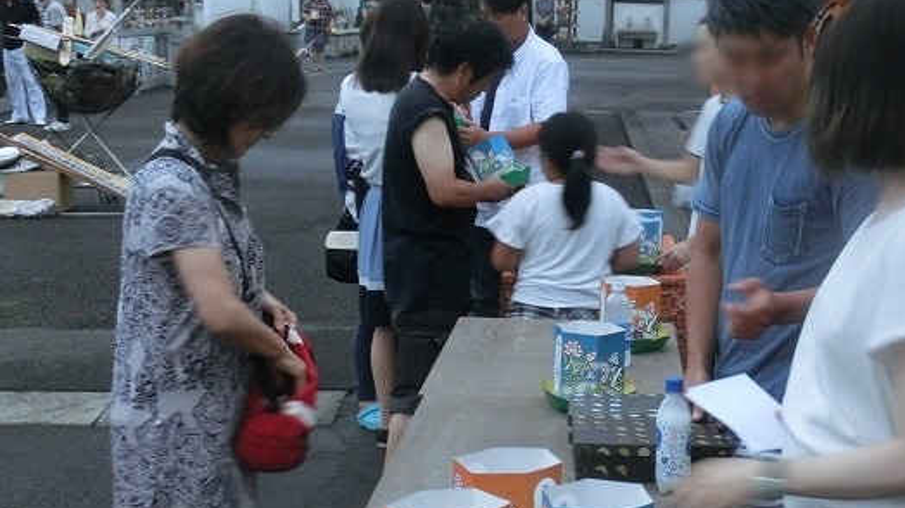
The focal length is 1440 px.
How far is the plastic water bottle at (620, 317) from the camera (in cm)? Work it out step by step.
Edge pixels: (625, 286), (625, 364)
Physical span ≈ 22.2 cm
Span in the image = 364 − 286 = 78 px
Distance from the camera = focal length × physical span ÷ span in the image = 1440 × 22.2 ÷ 78 = 409.8 cm
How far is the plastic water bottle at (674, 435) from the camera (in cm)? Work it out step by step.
Edge pixels: (672, 377), (670, 491)
Physical span ≈ 21.9 cm
Span in the image = √((672 − 670)² + (491 − 377)²) = 114 px
Distance from the camera = focal length × physical span ÷ span in the image = 1440 × 21.9 ÷ 114 = 276.6 cm
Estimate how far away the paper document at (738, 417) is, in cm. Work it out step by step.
Edge pixels: (705, 382), (782, 452)
Physical span ≈ 18.5 cm
Span in the image = √((782 − 705)² + (452 − 382)²) = 104 px
Distance from the camera = focal length × physical span ÷ span in the image = 1440 × 18.5 ÷ 104 = 256.2 cm
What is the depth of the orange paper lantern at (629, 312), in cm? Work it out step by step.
Edge pixels: (631, 275), (631, 339)
Physical span ≈ 18.3 cm
Span in the image = 339 − 275 = 64 px
Distance from the camera = focal length × physical span ÷ span in the image = 1440 × 18.3 ÷ 64 = 411.8 cm
